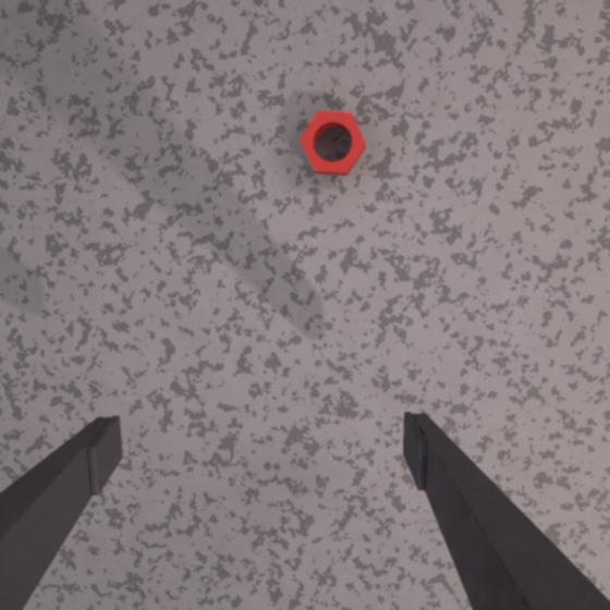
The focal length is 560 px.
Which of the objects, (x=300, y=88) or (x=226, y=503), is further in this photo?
(x=226, y=503)

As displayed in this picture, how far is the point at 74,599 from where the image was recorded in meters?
0.225

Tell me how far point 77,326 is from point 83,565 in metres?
0.097

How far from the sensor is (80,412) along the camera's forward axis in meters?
0.215

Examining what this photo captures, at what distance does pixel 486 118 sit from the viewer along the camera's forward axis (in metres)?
0.190

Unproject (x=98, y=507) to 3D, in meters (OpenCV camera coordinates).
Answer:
(-0.081, 0.079, 0.220)

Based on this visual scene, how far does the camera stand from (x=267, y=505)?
0.700 feet

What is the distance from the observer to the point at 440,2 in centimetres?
18.7

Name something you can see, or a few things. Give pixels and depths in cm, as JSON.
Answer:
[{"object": "nut", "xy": [325, 124], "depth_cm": 18.6}]

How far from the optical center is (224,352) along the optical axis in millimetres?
208

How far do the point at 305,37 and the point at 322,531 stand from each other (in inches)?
7.02

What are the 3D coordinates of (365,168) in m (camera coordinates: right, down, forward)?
(0.021, -0.048, 0.195)

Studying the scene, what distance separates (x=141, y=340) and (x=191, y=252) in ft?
0.126

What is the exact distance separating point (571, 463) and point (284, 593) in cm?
11.8

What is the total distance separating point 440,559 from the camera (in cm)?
21.0

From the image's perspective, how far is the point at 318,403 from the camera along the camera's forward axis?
207mm
